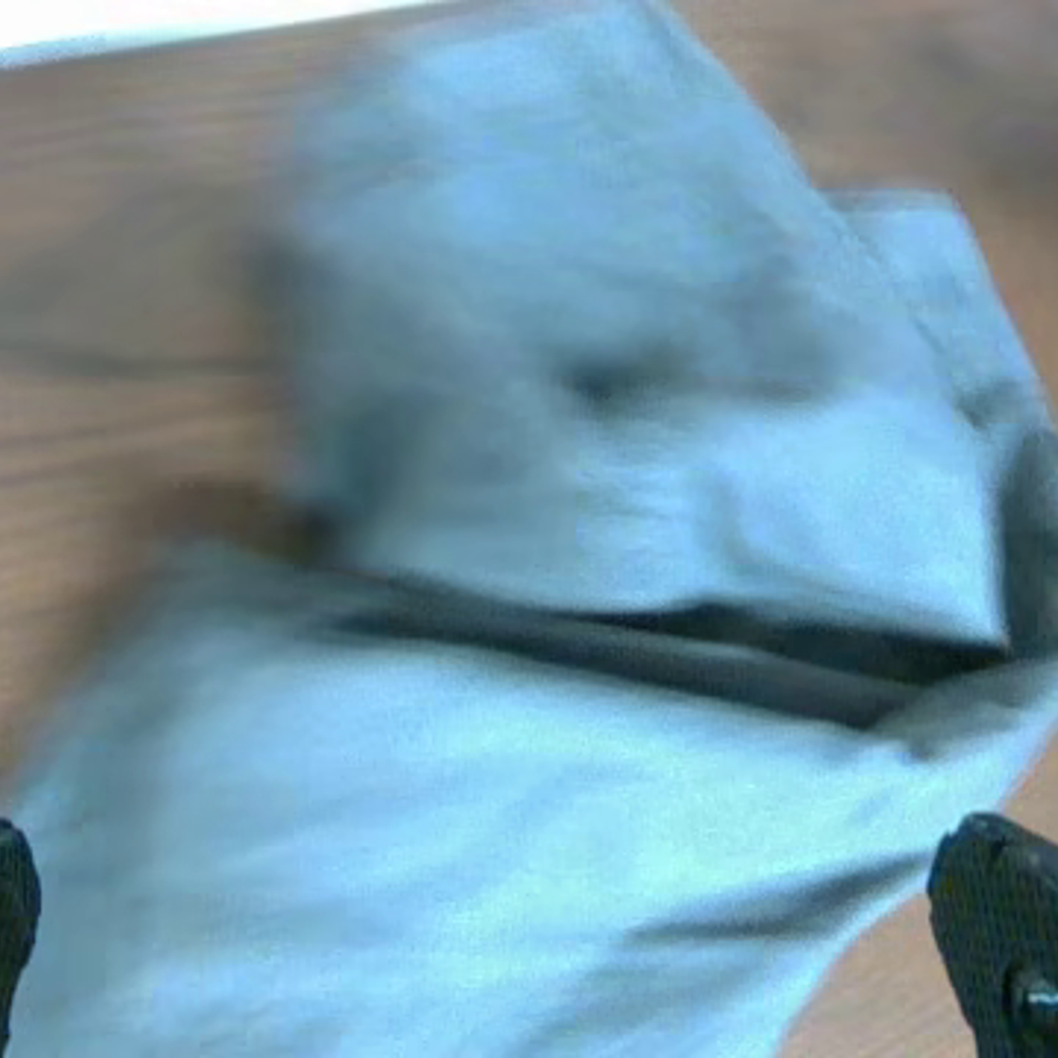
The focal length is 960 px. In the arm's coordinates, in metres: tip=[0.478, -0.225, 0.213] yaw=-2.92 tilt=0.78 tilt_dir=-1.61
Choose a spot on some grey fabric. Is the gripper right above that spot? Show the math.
Grey fabric: at (486, 792)
Where the gripper would land: (336, 836)
Offset right in the picture ≈ 0.035 m
Offset up in the picture ≈ 0.012 m
Picture right, in the arm's axes = (cos(yaw), sin(yaw)) = (cos(-2.92), sin(-2.92)) = (-0.976, -0.220)
Picture up, in the arm's axes = (-sin(yaw), cos(yaw)) = (0.220, -0.976)
Move = offset right × picture right + offset up × picture up = 0.035 × (-0.976, -0.220) + 0.012 × (0.220, -0.976) = (-0.032, -0.019) m
Target = tip + move = (0.478, -0.225) + (-0.032, -0.019) = (0.446, -0.244) m
Distance to move = √((-0.032)² + (-0.019)²) = 0.037 m
Lined up (within 0.02 m)? 0.037 ≥ 0.02, so no
